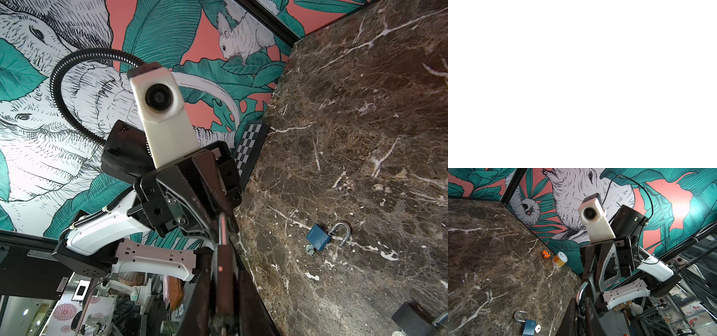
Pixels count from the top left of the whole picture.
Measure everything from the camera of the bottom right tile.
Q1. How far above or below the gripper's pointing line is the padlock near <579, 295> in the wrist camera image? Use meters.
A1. Up by 0.010 m.

